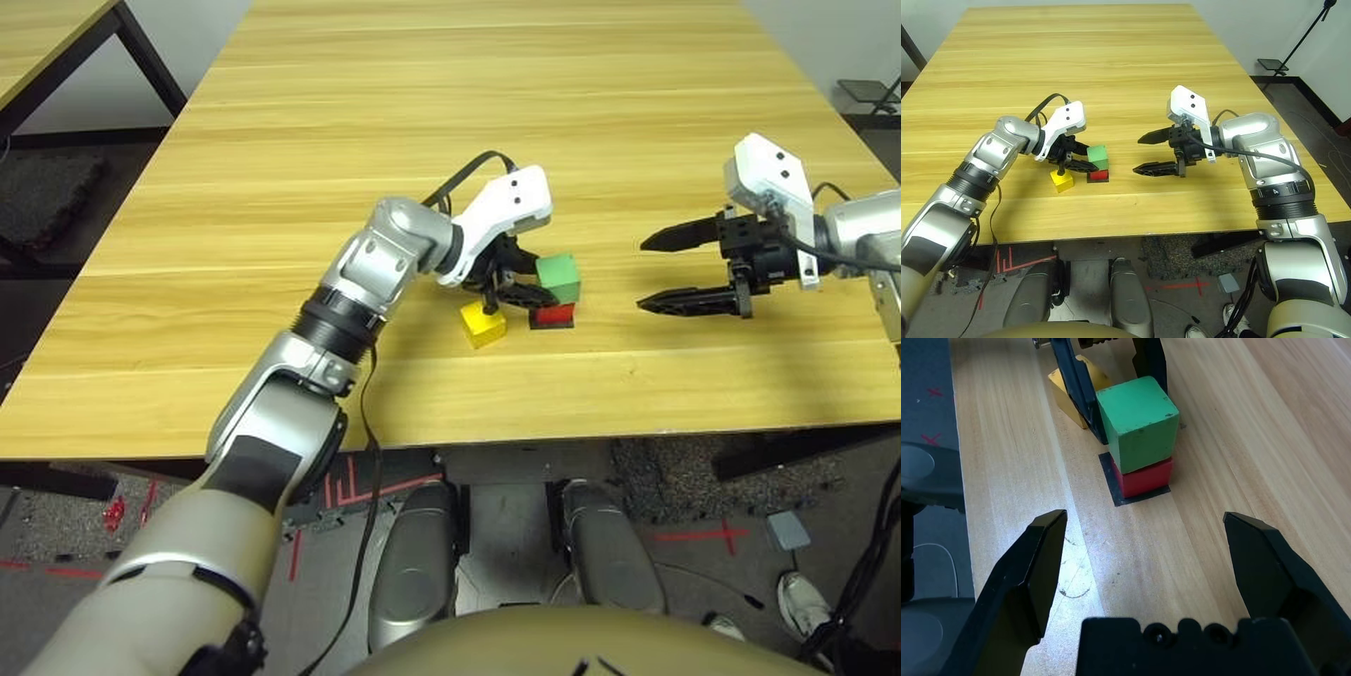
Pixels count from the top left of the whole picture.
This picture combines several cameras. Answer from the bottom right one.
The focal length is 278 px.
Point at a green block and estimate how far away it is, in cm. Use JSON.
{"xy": [1136, 412], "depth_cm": 17.3}
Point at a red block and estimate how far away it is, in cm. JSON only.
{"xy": [1143, 475], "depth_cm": 21.5}
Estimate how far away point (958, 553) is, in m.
0.982
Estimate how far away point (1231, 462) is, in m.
0.247
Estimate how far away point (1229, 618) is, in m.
0.195
